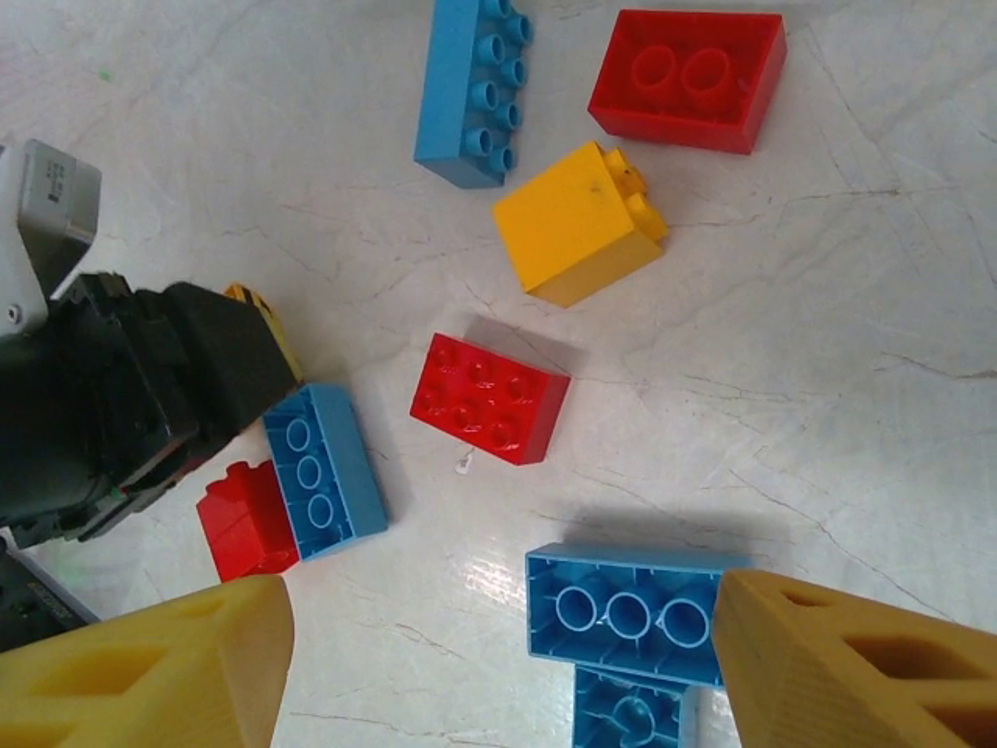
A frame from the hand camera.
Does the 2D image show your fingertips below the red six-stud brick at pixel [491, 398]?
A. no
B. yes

B. yes

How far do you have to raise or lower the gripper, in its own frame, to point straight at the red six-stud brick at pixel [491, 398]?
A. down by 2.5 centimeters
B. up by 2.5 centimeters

A. down by 2.5 centimeters

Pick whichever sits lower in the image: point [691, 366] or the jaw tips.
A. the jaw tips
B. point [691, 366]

A. the jaw tips

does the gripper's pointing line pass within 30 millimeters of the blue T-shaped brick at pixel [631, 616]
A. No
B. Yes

A. No

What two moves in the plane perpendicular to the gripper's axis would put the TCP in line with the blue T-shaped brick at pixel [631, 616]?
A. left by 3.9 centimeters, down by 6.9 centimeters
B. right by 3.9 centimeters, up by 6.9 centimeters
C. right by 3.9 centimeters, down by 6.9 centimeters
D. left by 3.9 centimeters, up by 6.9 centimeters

C. right by 3.9 centimeters, down by 6.9 centimeters

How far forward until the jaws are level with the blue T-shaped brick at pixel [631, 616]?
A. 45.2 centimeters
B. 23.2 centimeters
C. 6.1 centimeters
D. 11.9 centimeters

C. 6.1 centimeters

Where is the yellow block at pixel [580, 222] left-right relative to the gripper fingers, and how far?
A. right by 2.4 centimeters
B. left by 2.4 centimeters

A. right by 2.4 centimeters

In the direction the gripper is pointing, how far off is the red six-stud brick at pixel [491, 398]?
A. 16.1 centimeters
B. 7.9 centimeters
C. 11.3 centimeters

C. 11.3 centimeters

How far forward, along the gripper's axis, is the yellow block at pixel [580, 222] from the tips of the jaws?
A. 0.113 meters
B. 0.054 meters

A. 0.113 meters

